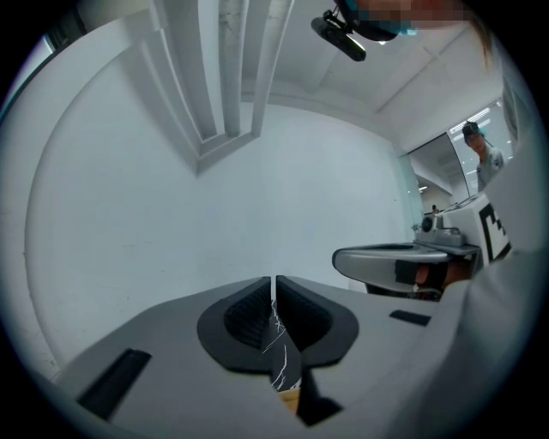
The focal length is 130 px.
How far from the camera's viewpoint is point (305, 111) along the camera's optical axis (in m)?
1.255

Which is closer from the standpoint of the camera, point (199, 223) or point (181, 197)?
point (181, 197)

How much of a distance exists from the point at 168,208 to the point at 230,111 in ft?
2.626

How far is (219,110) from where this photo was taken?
0.770 m

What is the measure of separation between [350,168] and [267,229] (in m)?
1.108

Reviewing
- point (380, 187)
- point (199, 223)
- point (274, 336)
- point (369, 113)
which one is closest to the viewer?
point (274, 336)

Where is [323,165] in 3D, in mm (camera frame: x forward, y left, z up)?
(1161, -491, 500)

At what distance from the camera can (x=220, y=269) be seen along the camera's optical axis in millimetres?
859

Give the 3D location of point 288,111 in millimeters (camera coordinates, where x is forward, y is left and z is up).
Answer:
(1203, -171, 1165)

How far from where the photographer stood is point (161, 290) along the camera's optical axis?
0.412 metres

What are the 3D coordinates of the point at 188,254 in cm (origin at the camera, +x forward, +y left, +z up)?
(74.1, 55.7, -24.9)

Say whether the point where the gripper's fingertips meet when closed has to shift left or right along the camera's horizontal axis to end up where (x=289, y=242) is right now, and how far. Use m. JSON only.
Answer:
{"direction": "right", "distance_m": 0.119}

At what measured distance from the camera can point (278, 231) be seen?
39.03 inches

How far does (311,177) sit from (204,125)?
1029 millimetres

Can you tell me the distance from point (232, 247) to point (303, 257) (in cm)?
56.2

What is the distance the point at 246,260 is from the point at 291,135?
3.927ft

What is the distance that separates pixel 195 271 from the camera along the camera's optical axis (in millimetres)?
761

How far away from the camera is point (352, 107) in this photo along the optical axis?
5.510ft

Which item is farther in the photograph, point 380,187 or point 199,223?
point 380,187

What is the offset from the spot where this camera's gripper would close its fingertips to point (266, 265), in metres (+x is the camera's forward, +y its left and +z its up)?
(0.827, 0.061, -0.317)

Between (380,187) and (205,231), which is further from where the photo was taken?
(380,187)

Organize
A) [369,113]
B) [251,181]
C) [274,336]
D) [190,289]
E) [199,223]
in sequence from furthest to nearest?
1. [369,113]
2. [251,181]
3. [199,223]
4. [190,289]
5. [274,336]

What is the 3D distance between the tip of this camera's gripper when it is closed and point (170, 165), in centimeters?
76.5

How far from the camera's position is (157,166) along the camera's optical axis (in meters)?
0.438

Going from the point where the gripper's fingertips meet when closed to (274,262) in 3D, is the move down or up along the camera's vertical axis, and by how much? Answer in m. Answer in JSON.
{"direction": "down", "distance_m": 0.302}

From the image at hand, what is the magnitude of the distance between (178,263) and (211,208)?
1.481 feet

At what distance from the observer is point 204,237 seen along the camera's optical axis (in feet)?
2.841
